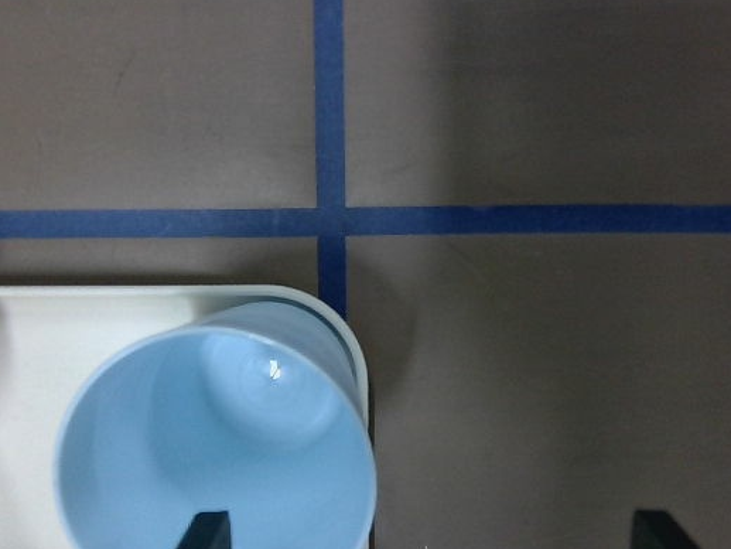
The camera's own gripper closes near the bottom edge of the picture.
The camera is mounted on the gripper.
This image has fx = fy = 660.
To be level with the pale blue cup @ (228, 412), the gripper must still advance 7.6cm.
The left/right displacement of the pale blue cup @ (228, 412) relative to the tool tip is 7.0cm left.
